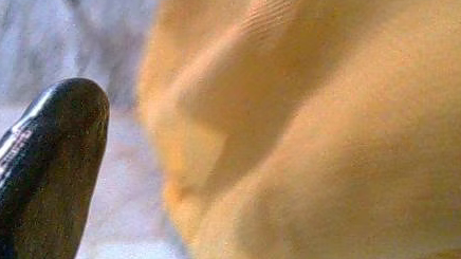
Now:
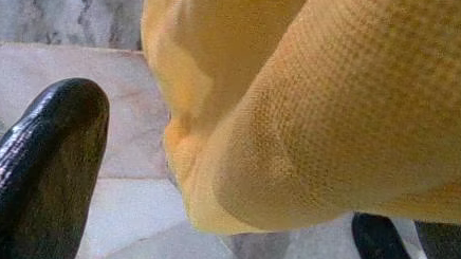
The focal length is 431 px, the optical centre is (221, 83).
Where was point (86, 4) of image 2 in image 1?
[81, 67]
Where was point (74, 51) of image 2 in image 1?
hidden
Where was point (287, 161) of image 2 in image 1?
[284, 245]
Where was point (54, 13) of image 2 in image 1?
[51, 76]
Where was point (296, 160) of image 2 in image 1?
[292, 244]
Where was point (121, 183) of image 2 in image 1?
[117, 245]
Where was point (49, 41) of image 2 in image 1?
hidden
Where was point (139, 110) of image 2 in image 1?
[134, 170]
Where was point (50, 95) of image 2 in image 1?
on the gripper
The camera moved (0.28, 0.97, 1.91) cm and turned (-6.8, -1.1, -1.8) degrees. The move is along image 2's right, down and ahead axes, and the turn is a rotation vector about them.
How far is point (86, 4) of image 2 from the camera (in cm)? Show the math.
Match in image 1: (81, 67)
Lens distortion: small
With the camera's turn undone = (81, 67) rotated by (6.8, 1.1, 1.8) degrees = (90, 11)
Disparity in y = 11 - 4 = 7 px, too small to triangulate
Depth by eye ≈ 73.6 cm
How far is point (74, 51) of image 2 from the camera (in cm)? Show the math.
Match in image 1: hidden, so can't triangulate
Depth by eye ≈ 71.2 cm
